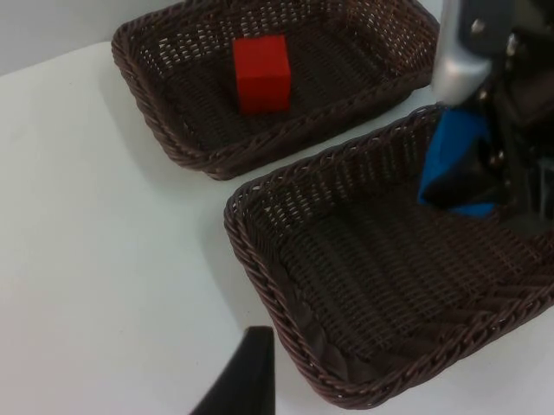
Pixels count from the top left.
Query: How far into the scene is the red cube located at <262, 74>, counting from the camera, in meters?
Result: 0.482 m
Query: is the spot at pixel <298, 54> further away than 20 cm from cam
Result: yep
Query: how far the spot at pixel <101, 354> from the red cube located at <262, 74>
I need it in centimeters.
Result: 27.5 cm
